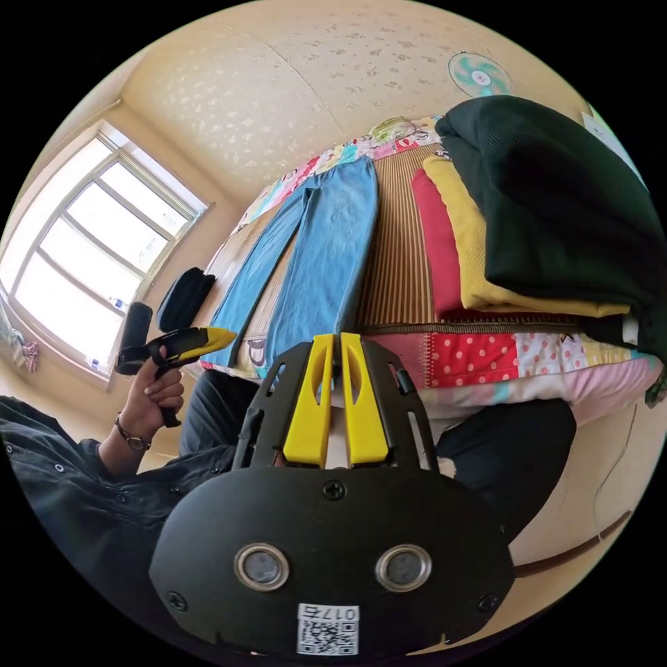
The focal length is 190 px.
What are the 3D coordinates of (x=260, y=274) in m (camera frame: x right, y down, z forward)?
(-0.233, -0.212, 0.577)

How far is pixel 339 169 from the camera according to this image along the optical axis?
699mm

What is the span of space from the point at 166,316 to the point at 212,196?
162.2 centimetres

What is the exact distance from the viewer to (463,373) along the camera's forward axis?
20.8cm

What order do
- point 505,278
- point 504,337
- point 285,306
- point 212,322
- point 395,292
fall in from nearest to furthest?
point 505,278
point 504,337
point 395,292
point 285,306
point 212,322

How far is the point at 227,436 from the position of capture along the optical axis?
0.431 meters

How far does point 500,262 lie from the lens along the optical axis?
11.7 centimetres

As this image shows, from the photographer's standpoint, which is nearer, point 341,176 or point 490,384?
point 490,384

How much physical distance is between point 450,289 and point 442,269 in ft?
0.107

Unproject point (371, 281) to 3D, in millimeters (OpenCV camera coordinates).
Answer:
(65, -104, 329)

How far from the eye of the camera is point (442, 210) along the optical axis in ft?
0.748

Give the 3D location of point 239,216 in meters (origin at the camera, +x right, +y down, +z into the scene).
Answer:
(-1.034, -1.357, 1.739)

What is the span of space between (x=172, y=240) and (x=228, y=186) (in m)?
0.807

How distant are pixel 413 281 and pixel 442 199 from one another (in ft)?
0.463

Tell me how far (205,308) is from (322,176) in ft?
2.768

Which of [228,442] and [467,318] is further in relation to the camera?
[228,442]

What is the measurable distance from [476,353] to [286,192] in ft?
4.372

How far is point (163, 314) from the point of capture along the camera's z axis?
0.716m

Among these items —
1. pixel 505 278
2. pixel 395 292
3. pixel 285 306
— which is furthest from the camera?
pixel 285 306

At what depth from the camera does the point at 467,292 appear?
169mm

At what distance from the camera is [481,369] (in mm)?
197

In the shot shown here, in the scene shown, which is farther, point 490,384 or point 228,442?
point 228,442

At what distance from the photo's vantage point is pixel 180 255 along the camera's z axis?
1.294m
